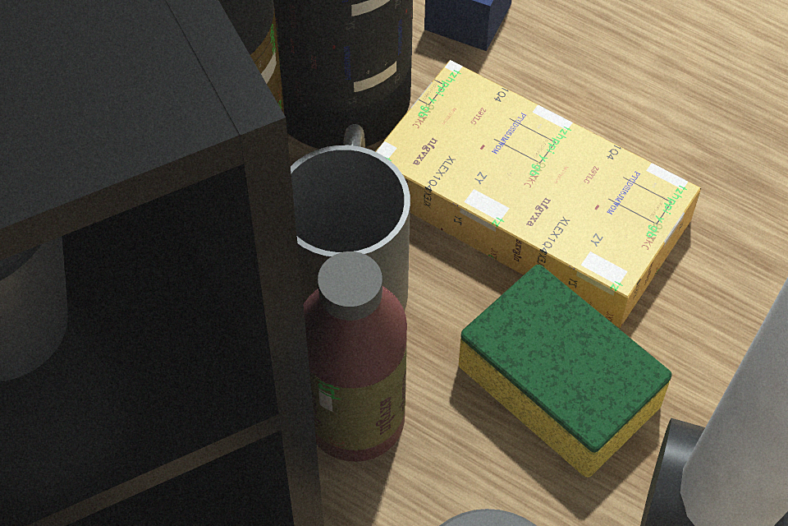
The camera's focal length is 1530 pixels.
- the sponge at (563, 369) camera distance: 81 cm.
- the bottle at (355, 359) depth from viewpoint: 73 cm.
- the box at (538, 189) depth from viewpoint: 87 cm.
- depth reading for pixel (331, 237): 88 cm.
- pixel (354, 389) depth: 75 cm.
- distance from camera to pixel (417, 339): 86 cm.
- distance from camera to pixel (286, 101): 91 cm.
